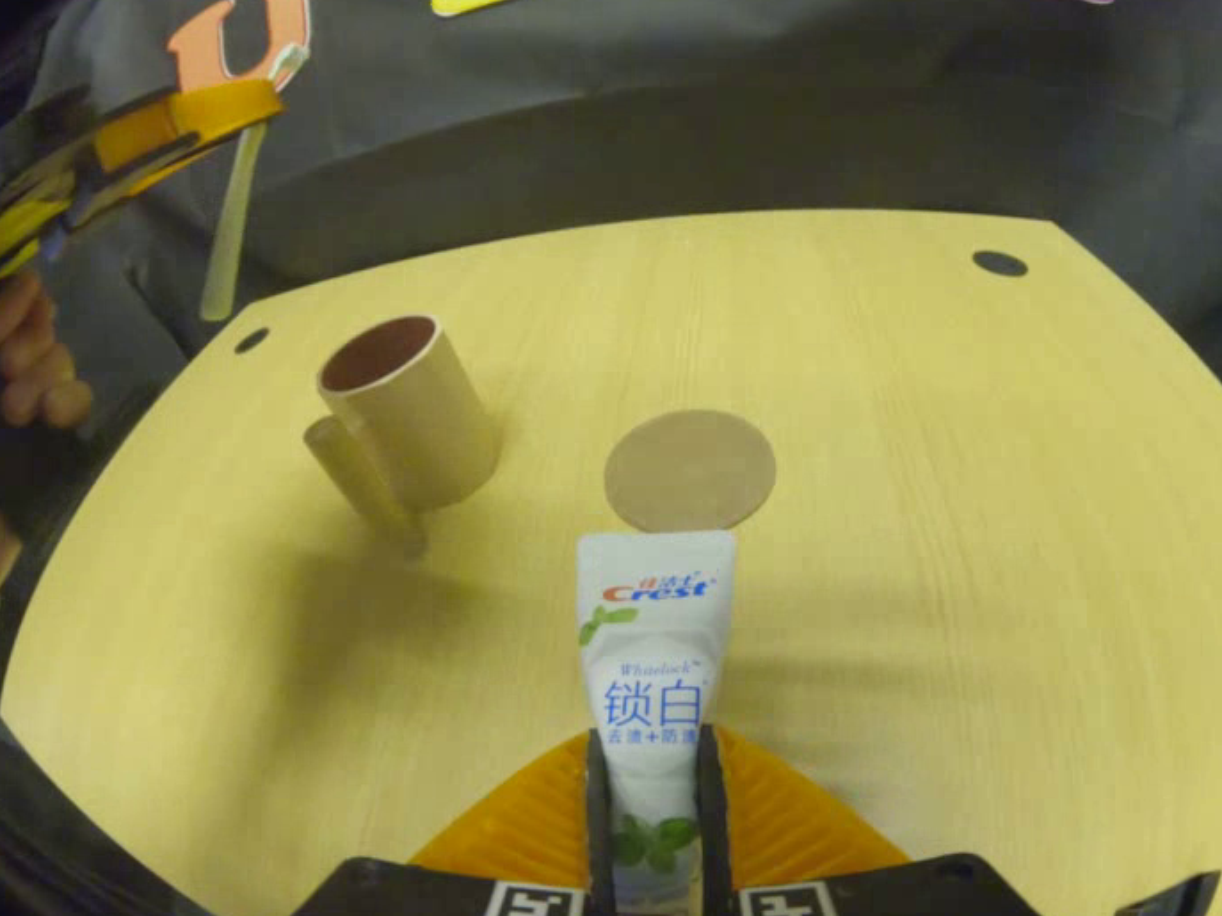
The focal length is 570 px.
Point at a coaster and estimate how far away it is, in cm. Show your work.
Position in the image: (691, 468)
Opposite edges: (603, 471), (776, 471)
Size in the image = 776 - 603 = 173 px
True size ≈ 9.8 cm
Depth = focal length * true size / size in the image = 570 * 9.8 / 173 = 32.3 cm
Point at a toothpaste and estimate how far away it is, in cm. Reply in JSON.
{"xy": [655, 634], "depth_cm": 15.1}
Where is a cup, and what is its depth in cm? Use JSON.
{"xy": [406, 411], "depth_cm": 27.9}
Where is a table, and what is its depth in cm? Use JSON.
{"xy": [1032, 545], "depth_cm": 25.1}
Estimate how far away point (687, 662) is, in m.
0.14
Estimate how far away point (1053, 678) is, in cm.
20.4
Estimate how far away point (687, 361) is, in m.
0.39
